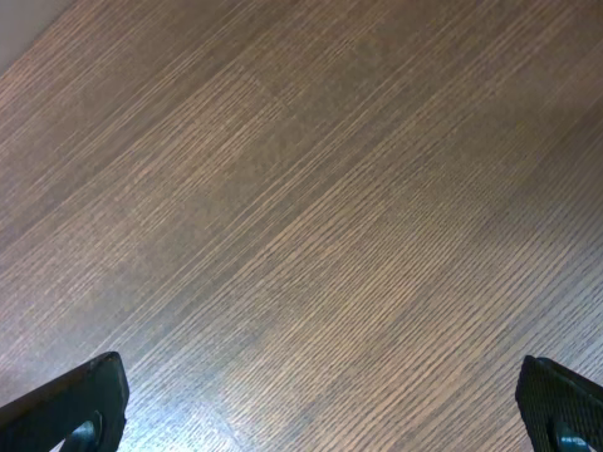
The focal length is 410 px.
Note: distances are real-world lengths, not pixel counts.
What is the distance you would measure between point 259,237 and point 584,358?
0.206m

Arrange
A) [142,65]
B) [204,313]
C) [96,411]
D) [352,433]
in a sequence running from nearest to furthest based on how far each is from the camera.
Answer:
[96,411] < [352,433] < [204,313] < [142,65]

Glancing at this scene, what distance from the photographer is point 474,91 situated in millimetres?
256

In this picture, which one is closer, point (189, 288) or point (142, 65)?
point (189, 288)

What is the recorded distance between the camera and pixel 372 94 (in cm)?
26.9

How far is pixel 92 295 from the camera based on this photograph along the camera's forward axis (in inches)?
11.10

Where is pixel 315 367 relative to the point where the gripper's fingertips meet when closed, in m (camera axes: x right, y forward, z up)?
(0.002, 0.153, -0.051)

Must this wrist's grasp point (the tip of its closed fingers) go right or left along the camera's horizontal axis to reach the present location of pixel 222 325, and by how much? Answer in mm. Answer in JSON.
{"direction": "left", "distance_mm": 56}

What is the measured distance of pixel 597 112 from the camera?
240 mm

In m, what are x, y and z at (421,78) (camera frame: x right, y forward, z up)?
(0.080, 0.264, 0.098)

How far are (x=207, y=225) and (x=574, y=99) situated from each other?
249 millimetres

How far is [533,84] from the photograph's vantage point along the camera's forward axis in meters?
0.250

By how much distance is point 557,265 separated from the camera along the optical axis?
230 mm

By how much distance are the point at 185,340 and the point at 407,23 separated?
257mm

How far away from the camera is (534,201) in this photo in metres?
0.238

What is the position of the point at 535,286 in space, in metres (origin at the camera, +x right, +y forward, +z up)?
(0.139, 0.231, -0.036)

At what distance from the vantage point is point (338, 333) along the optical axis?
0.248 meters

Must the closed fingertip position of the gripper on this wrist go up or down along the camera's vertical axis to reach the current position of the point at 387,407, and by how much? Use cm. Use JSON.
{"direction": "down", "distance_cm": 7.2}

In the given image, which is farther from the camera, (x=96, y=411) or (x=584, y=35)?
(x=584, y=35)

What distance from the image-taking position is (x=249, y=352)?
25.7 cm

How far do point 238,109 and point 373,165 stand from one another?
4.00 inches

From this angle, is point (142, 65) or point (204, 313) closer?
point (204, 313)

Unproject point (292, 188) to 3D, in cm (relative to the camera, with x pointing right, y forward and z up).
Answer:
(-0.6, 26.8, 2.4)

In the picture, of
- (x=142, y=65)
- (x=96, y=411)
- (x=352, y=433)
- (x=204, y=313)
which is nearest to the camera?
(x=96, y=411)

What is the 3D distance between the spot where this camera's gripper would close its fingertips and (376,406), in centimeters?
16.4

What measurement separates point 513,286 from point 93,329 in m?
0.268

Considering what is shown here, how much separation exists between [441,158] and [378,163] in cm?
4.0
